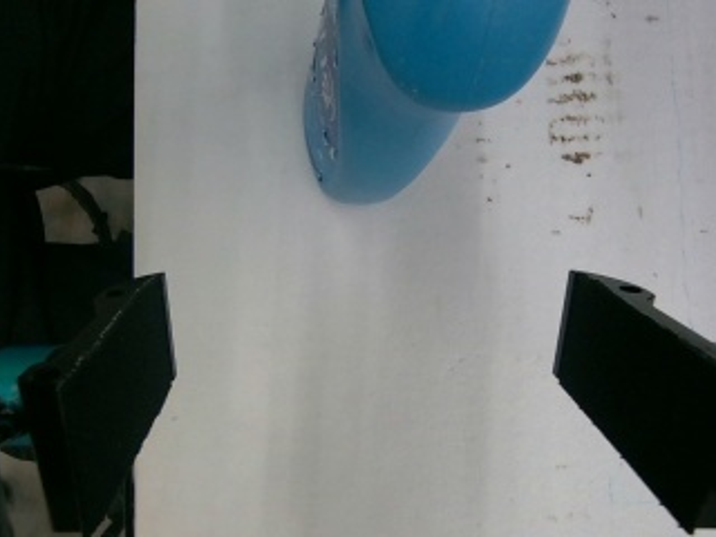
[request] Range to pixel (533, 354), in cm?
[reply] Maybe 27.2 centimeters.
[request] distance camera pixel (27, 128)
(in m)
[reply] That's 0.324 meters.
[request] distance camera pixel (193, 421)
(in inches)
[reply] 9.3 inches from the camera.
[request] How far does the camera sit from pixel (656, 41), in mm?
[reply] I'd say 293 millimeters.
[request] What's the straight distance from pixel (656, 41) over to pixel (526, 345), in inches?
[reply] That's roughly 7.5 inches.
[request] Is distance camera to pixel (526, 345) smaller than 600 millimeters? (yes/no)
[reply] yes
